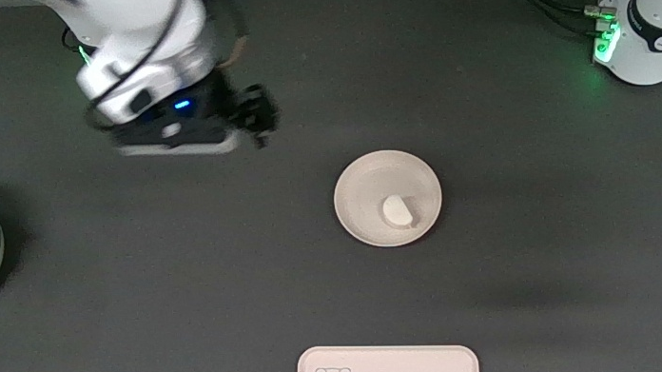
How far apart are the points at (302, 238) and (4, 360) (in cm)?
56.4
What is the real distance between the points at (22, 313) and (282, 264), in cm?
47.5
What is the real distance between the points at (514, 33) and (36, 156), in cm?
99.8
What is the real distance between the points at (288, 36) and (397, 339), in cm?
68.4
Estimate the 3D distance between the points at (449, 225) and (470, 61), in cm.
36.3
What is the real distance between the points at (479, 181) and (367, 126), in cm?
24.4
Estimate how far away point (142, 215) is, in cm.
117.5
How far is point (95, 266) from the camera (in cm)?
114.2
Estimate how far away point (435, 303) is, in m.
1.089
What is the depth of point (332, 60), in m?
1.269
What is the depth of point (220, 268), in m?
1.131
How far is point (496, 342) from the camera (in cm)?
106.0
